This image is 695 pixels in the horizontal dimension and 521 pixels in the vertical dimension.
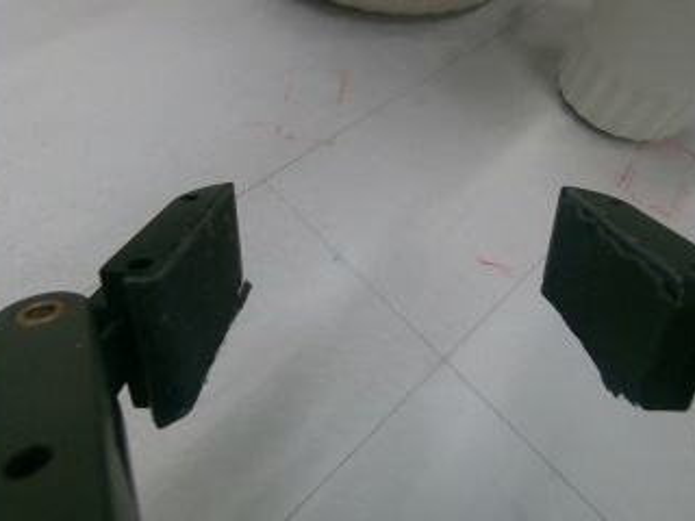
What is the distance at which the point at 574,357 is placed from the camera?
156 millimetres

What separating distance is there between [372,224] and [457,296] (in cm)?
4.0

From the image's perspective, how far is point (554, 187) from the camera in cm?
19.2

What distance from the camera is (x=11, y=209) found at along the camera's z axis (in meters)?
0.164

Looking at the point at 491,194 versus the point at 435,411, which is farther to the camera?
the point at 491,194

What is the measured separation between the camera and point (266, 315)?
0.505ft

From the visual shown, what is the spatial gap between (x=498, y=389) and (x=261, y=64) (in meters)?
0.167

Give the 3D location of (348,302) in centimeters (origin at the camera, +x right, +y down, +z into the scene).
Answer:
(0.1, 1.4, 15.9)

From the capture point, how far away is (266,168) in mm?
183

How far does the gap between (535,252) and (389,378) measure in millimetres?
76

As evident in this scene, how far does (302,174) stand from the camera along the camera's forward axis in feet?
0.602

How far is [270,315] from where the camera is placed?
0.154 meters

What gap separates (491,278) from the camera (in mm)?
169

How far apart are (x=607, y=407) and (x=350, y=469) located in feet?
0.279

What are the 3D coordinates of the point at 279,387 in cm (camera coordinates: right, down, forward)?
(-2.1, 3.8, 14.3)

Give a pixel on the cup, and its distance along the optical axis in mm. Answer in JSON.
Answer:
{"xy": [663, 66], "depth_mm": 170}

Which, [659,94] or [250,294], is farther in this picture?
[659,94]

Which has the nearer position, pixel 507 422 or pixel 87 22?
pixel 507 422
